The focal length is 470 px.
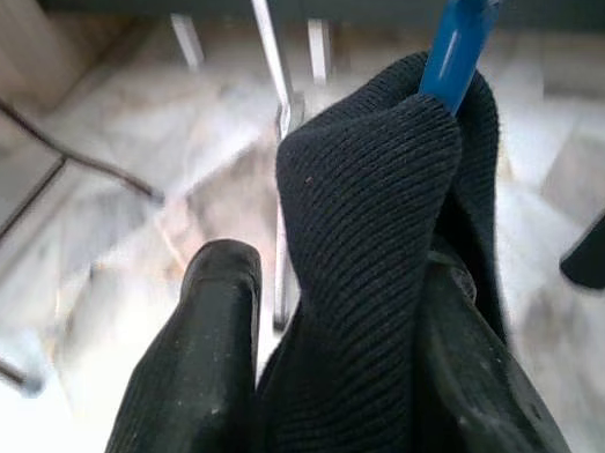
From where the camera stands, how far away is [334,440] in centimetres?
6.0

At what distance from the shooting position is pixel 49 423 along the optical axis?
78.4cm

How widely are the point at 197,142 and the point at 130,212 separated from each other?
0.235 metres

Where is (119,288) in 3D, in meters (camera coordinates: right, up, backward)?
(-0.367, -0.125, -0.920)

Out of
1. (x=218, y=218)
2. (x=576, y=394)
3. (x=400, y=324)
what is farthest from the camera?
(x=218, y=218)

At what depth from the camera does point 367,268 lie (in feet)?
0.206

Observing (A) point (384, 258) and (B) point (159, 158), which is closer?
(A) point (384, 258)

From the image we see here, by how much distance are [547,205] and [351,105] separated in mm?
915

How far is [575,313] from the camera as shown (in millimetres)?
767

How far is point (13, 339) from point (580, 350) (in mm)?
1009

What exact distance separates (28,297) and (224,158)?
513 mm

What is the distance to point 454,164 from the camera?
7.0cm

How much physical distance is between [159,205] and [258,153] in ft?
0.830

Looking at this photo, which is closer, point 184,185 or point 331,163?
point 331,163

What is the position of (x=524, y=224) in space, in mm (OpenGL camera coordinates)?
(404, 2, -872)

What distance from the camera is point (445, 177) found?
69 mm

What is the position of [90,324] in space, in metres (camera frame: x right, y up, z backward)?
(-0.410, -0.190, -0.883)

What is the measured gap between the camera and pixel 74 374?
82.6 centimetres

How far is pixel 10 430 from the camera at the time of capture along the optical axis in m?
0.787

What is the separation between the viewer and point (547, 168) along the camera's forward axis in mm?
931

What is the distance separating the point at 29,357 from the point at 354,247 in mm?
987

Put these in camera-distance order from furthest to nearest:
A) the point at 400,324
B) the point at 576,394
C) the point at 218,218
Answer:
1. the point at 218,218
2. the point at 576,394
3. the point at 400,324

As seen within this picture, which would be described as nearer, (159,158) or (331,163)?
(331,163)
